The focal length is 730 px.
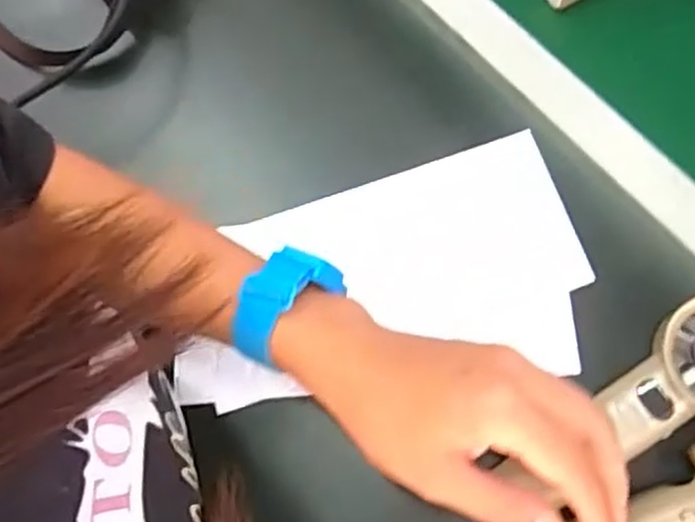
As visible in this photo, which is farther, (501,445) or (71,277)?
(501,445)

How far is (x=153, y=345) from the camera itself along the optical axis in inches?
10.75

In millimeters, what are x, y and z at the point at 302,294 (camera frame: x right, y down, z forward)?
(-20, 15, 340)

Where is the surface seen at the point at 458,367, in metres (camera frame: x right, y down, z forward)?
(0.046, 0.044, 0.305)

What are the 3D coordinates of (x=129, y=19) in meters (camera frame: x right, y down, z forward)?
(-0.138, -0.154, 0.471)

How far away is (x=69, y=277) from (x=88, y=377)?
33 mm

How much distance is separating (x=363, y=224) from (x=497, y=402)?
18.5 cm

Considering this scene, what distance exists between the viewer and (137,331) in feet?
0.877

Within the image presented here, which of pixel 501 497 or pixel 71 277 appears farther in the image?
pixel 501 497

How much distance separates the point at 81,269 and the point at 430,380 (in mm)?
140

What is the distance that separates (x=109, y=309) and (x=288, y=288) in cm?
8.6

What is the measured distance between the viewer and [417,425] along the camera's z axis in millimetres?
302

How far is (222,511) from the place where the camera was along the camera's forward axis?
0.274 m

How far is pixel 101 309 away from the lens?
10.07 inches

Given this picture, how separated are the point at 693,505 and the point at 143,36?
413 millimetres

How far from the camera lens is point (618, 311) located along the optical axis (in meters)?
0.405

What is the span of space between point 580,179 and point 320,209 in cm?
15.5

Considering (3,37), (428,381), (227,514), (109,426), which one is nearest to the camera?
(109,426)

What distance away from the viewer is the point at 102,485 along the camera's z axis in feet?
0.794

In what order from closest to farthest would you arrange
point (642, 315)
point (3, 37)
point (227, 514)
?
point (227, 514) < point (642, 315) < point (3, 37)

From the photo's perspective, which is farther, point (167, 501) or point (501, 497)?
point (501, 497)

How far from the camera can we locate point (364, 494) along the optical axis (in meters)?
0.415

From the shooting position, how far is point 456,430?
0.295 meters
